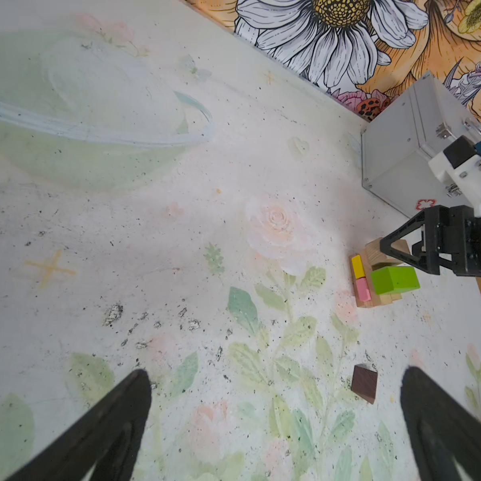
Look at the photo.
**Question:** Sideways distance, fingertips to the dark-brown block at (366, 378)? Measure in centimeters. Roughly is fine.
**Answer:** right by 11

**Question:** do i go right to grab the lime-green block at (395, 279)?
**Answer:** Yes.

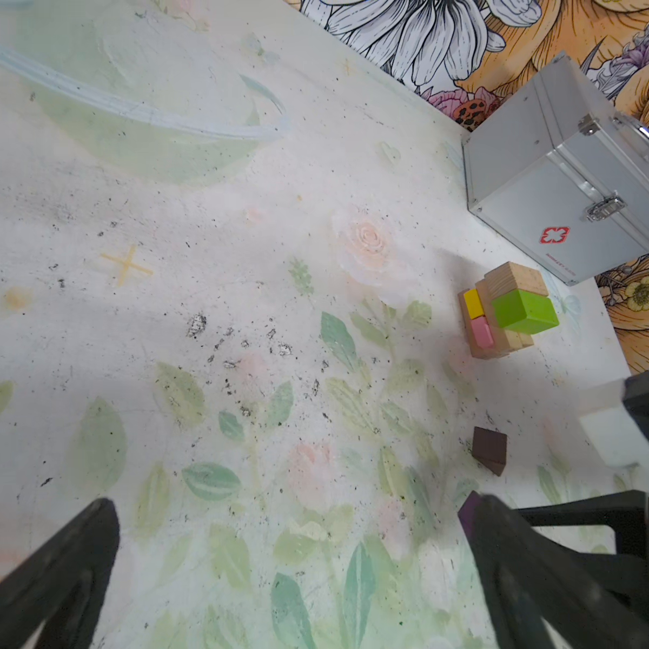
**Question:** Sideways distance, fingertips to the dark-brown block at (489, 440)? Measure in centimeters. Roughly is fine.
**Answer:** right by 19

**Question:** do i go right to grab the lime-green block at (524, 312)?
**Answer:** Yes.

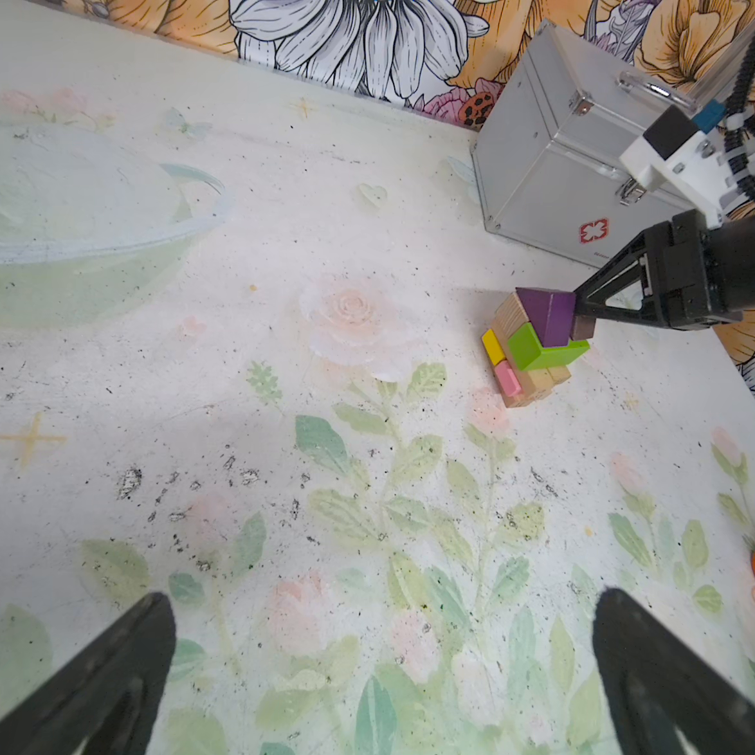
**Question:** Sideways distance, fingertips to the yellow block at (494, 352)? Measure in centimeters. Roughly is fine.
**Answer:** right by 10

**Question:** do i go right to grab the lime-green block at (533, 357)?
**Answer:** Yes.

